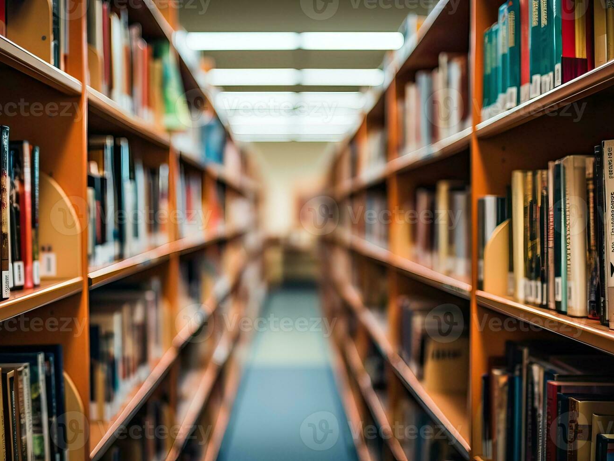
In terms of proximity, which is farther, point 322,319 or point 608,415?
point 322,319

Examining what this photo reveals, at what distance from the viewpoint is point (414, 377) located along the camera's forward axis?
1622 millimetres

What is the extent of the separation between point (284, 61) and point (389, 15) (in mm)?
1102

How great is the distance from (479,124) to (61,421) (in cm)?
114

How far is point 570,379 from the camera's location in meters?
0.92

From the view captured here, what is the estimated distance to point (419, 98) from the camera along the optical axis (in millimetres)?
1765

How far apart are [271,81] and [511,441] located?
3.87 metres

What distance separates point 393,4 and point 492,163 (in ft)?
6.84

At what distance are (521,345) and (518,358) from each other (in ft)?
0.16

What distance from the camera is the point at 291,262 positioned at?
8.57m

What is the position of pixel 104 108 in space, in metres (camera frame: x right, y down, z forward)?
(-0.47, -0.28, 1.03)

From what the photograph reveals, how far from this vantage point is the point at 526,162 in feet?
3.62

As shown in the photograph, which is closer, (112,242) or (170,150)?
(112,242)

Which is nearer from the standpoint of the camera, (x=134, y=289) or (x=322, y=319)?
(x=134, y=289)

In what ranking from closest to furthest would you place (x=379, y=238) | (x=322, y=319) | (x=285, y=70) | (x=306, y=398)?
1. (x=379, y=238)
2. (x=306, y=398)
3. (x=285, y=70)
4. (x=322, y=319)

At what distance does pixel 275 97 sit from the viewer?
499 cm

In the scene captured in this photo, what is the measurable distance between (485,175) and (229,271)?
2567 millimetres

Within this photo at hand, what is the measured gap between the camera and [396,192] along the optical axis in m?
1.89

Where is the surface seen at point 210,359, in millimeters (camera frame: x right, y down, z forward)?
(-562, 744, 2581)

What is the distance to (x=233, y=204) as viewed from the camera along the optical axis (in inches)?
148

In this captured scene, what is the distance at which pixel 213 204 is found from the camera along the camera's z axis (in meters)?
2.79

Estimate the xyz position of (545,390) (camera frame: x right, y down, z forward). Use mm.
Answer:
(487, 326, 942)

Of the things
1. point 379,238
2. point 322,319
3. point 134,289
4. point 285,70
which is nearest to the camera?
point 134,289
